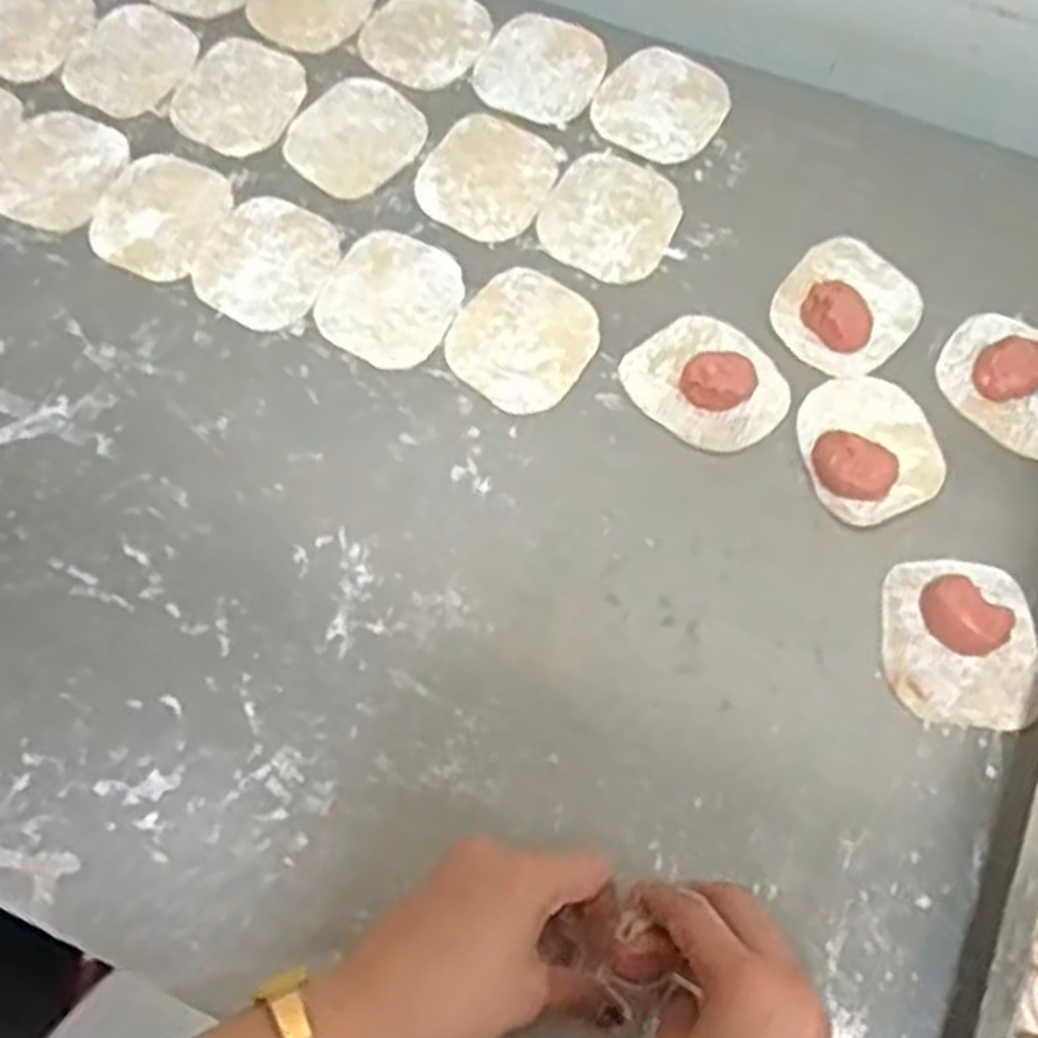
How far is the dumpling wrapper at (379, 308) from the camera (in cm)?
61.2
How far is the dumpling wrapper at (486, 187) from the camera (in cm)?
64.4
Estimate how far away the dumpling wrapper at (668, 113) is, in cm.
66.4
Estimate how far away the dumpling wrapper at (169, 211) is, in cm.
63.9
